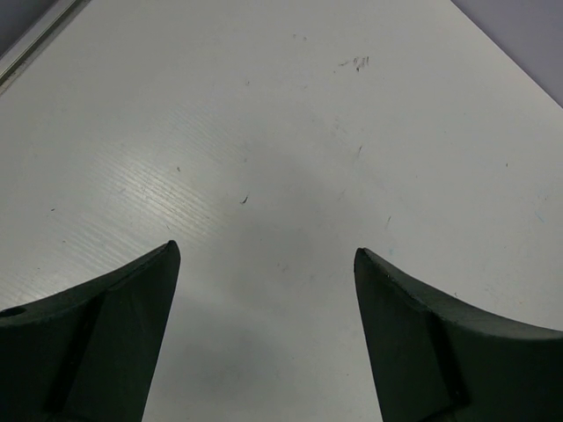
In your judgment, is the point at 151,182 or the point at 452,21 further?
the point at 452,21

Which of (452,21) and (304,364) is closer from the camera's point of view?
(304,364)

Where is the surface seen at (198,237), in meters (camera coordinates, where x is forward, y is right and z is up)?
(0.321, -0.076, -0.023)

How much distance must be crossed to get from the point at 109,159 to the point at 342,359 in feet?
0.978

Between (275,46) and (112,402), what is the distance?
35.8cm

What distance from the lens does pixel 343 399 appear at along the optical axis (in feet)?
1.150

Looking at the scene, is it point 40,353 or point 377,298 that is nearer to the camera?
point 40,353

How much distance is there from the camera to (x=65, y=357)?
0.072 m

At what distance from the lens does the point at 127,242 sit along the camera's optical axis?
0.303 meters

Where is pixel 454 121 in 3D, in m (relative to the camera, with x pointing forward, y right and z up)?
(0.430, 0.219, 0.115)

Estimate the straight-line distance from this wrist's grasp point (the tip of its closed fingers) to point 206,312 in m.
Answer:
0.194

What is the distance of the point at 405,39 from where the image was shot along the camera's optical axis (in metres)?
0.419

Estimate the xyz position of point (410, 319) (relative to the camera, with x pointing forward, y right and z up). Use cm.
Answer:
(8.6, 3.3, -2.7)

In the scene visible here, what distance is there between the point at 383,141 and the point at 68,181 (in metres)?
0.322

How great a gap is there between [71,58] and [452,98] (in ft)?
1.393

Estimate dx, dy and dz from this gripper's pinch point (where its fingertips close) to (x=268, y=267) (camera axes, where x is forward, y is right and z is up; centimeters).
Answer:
(19.0, -0.5, -3.6)

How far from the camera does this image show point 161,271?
0.127 meters

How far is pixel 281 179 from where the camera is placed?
352mm

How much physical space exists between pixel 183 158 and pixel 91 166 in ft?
0.258

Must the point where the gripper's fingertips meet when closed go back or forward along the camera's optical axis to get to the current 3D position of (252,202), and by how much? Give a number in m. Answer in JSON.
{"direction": "forward", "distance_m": 0.191}

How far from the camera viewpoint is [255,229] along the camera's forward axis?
338 mm

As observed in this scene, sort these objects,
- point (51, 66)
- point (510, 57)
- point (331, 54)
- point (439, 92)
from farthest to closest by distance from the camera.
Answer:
1. point (510, 57)
2. point (439, 92)
3. point (331, 54)
4. point (51, 66)

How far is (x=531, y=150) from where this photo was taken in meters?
0.469

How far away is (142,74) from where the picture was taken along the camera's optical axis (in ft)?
1.050

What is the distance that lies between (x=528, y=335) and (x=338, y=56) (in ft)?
1.260

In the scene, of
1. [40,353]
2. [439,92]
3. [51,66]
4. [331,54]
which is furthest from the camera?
[439,92]

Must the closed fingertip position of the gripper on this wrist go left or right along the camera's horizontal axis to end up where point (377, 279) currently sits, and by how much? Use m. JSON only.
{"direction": "right", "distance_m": 0.039}
